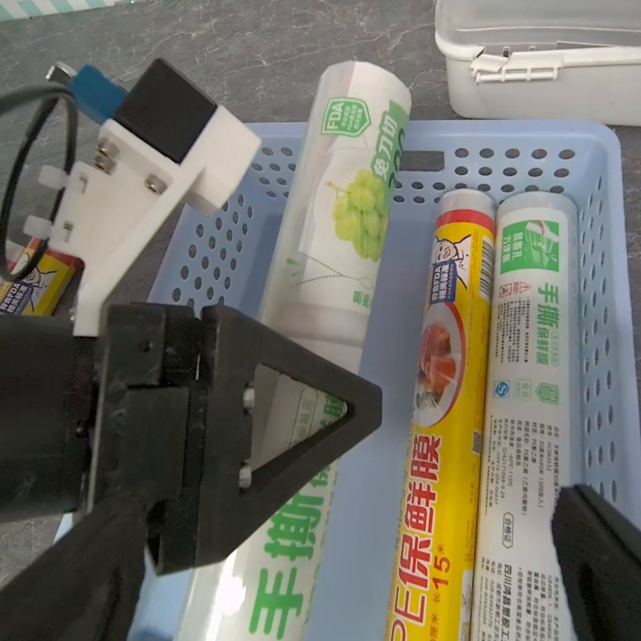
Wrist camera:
[request] Please say distance from gripper finger tip until the light-blue basket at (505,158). [millimeters]
[reply] 235 mm
[request] The green label at (531,239) — how far ahead of the fingertips along the approach axis? [millimeters]
[reply] 182 mm
[request] does the tool need to go right to center on the green label at (531,239)
[reply] Yes
